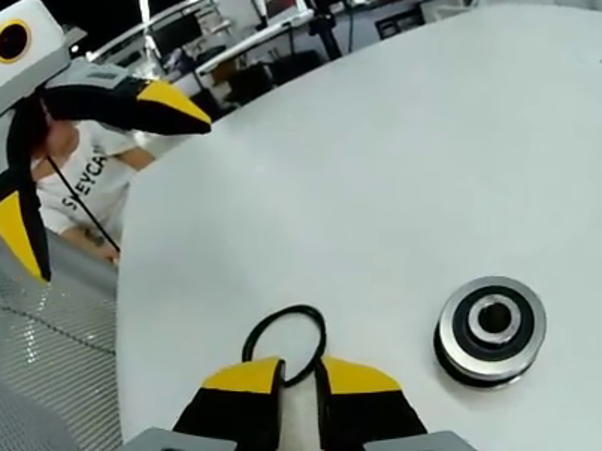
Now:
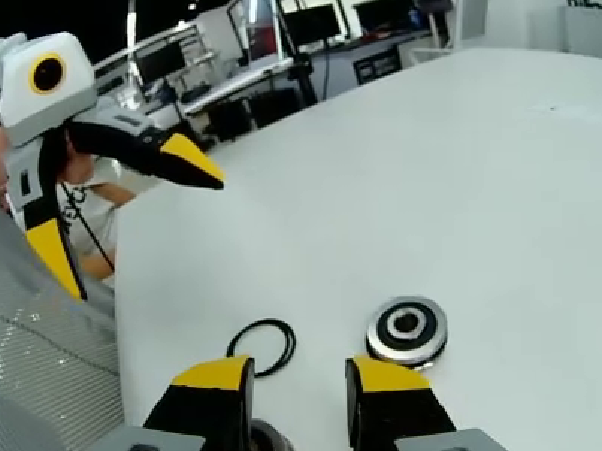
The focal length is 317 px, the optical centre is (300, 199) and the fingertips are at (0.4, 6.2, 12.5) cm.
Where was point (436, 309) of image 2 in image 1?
[532, 298]
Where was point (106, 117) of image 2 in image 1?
[80, 76]
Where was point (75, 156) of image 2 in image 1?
[54, 124]
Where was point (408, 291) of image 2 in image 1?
[481, 272]
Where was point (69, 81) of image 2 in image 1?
[35, 46]
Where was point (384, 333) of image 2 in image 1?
[464, 332]
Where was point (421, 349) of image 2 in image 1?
[513, 360]
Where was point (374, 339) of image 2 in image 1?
[449, 340]
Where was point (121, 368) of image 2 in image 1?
[118, 355]
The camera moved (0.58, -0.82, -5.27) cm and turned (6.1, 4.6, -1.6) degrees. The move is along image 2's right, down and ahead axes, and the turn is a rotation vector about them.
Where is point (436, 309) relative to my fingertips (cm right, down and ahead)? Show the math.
Match in image 1: (532, 298)
Lens distortion: too large to triangulate
Depth by eye ≈ 14.5 cm
Right of the camera ≈ 7.0 cm
Down from the camera ≈ 5.7 cm
From the fingertips = (right, down, depth) - fingertips = (7.0, 5.7, 14.5) - (0.4, 6.2, 12.5) = (6.6, -0.5, 2.0) cm
If I closed now, would that point be between the fingertips? no
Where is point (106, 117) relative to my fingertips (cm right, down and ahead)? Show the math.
Match in image 1: (80, 76)
Lens distortion: too large to triangulate
Depth by eye ≈ 19.3 cm
Right of the camera ≈ -14.0 cm
Down from the camera ≈ -6.0 cm
From the fingertips = (right, down, depth) - fingertips = (-14.0, -6.0, 19.3) - (0.4, 6.2, 12.5) = (-14.4, -12.2, 6.8) cm
If I closed now, would that point be between the fingertips? no
